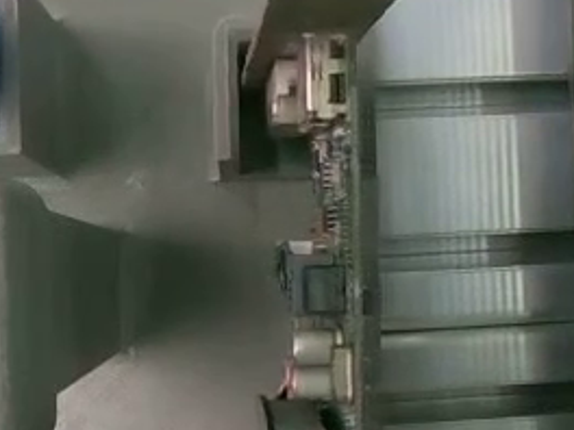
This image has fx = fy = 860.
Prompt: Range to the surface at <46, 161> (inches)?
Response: 7.6

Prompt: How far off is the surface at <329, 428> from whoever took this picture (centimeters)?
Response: 14.5

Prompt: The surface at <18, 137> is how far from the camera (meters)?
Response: 0.175

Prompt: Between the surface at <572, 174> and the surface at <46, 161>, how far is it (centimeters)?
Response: 13.2

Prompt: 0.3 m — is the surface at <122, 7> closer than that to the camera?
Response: Yes

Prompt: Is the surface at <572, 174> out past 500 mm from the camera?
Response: No

